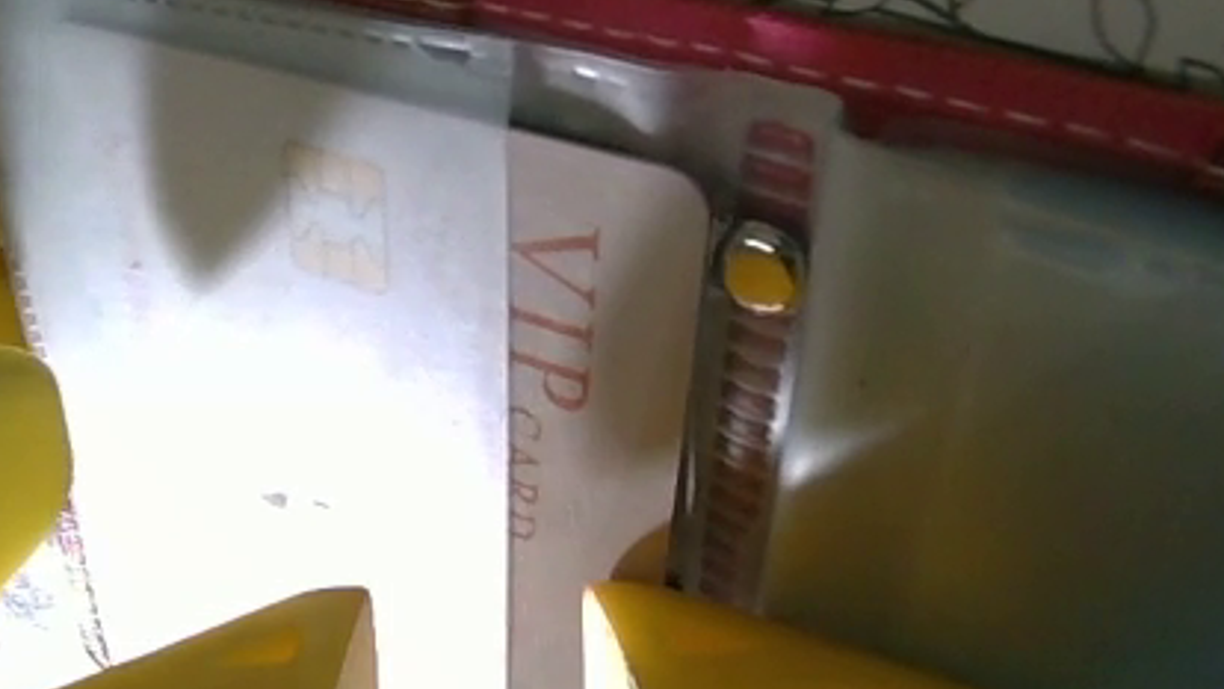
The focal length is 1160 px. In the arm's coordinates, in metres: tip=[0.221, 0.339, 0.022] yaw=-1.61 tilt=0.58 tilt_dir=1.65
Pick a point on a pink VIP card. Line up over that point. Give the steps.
Pink VIP card: at (560, 379)
Going straight down, the gripper lands at: (532, 582)
Error right in the image: about 0.003 m
Error up in the image: about 0.023 m
Image right, in the arm's axes = (cos(yaw), sin(yaw)) = (cos(-1.61), sin(-1.61)) = (-0.039, -0.999)
Image up, in the arm's axes = (-sin(yaw), cos(yaw)) = (0.999, -0.039)
Move = error right * image right + error up * image up = 0.003 * (-0.039, -0.999) + 0.023 * (0.999, -0.039) = (0.023, -0.004) m
New position = tip + move = (0.221, 0.339) + (0.023, -0.004) = (0.244, 0.335) m
Distance to move = sqrt(0.023^2 + (-0.004)^2) = 0.023 m
Lined up already (within 0.02 m)? 0.023 >= 0.02, so no
